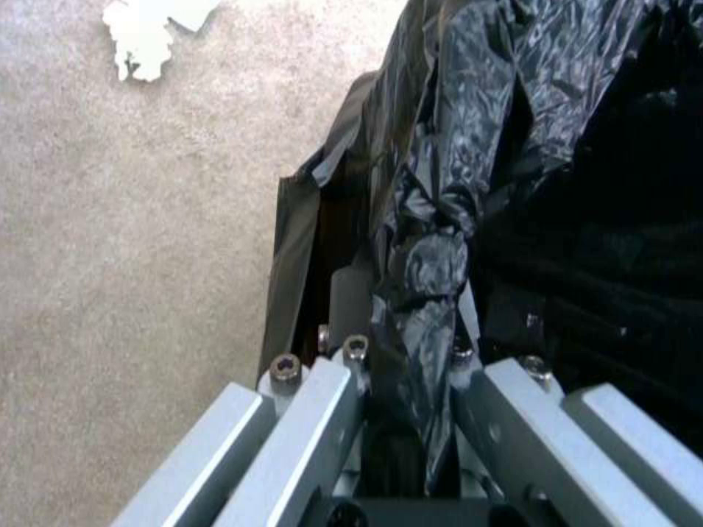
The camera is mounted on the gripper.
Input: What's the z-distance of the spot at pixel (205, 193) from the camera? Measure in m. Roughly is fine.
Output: 0.41 metres.
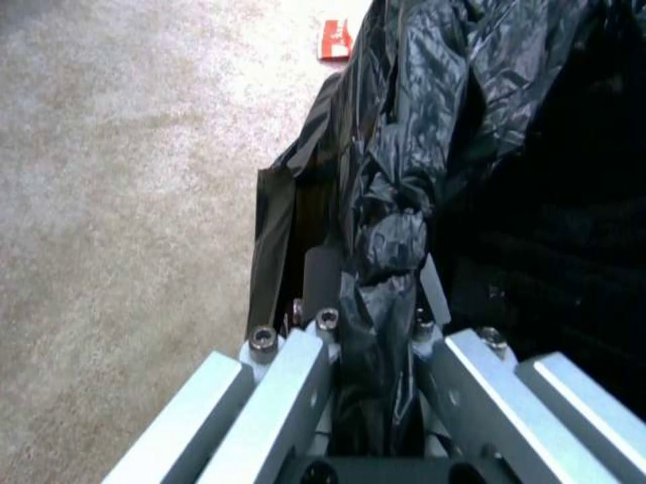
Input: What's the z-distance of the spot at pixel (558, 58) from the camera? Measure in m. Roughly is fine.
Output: 0.12 metres.
